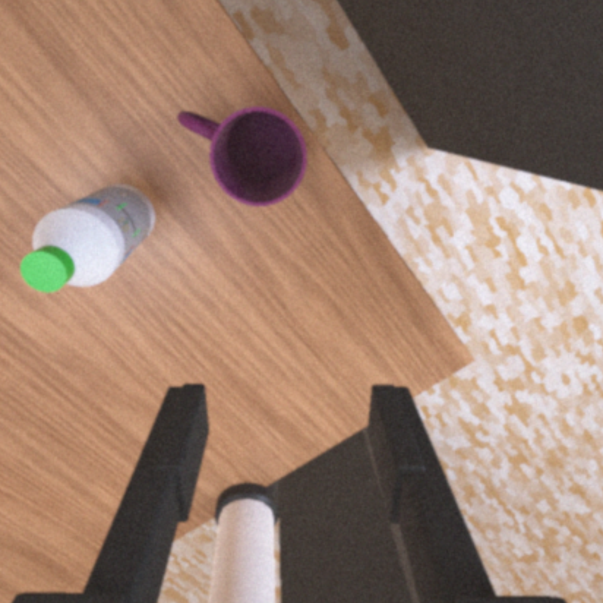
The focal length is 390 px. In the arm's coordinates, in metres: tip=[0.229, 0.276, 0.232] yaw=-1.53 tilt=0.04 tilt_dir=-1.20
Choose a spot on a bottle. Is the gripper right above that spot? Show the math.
Bottle: pixel (88, 239)
Where the gripper would land: (276, 216)
Error right in the image ≈ -0.141 m
Error up in the image ≈ 0.017 m (measured in the arm's xy plane; from this camera angle, the point appears below the landing spot)
Image right, in the arm's axes = (cos(yaw), sin(yaw)) = (cos(-1.53), sin(-1.53)) = (0.041, -0.999)
Image up, in the arm's axes = (-sin(yaw), cos(yaw)) = (0.999, 0.041)
Move = error right × image right + error up × image up = -0.141 × (0.041, -0.999) + 0.017 × (0.999, 0.041) = (0.011, 0.142) m
New position = tip + move = (0.229, 0.276) + (0.011, 0.142) = (0.240, 0.418) m
Length of the move = √(0.011² + 0.142²) = 0.142 m
Lined up (within 0.02 m)? 0.142 ≥ 0.02, so no
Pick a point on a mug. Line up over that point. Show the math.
Mug: pixel (252, 154)
Where the gripper would land: (276, 216)
Error right in the image ≈ -0.023 m
Error up in the image ≈ 0.064 m
Image right, in the arm's axes = (cos(yaw), sin(yaw)) = (cos(-1.53), sin(-1.53)) = (0.041, -0.999)
Image up, in the arm's axes = (-sin(yaw), cos(yaw)) = (0.999, 0.041)
Move = error right × image right + error up × image up = -0.023 × (0.041, -0.999) + 0.064 × (0.999, 0.041) = (0.063, 0.026) m
New position = tip + move = (0.229, 0.276) + (0.063, 0.026) = (0.292, 0.302) m
Length of the move = √(0.063² + 0.026²) = 0.068 m
Lined up before the move (within 0.02 m)? 0.068 ≥ 0.02, so no
